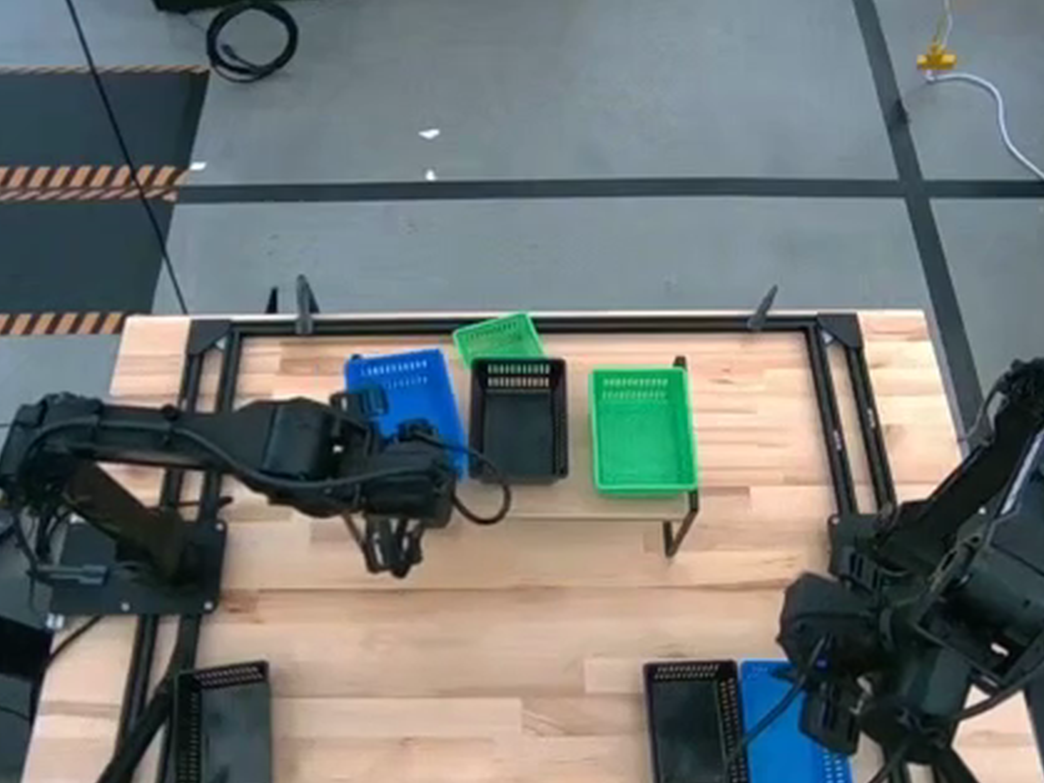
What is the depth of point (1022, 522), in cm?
57.1
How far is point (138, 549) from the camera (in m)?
0.875
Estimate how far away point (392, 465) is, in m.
0.640
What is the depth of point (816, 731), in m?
0.643
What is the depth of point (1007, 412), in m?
0.724
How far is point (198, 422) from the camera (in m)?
0.619
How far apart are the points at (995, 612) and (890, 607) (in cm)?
10.8
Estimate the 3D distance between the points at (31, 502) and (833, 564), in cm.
71.5
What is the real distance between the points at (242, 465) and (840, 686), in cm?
52.3
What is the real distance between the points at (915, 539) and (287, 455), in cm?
68.4
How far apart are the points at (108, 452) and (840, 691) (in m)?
0.628
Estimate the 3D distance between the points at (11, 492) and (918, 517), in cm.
89.5
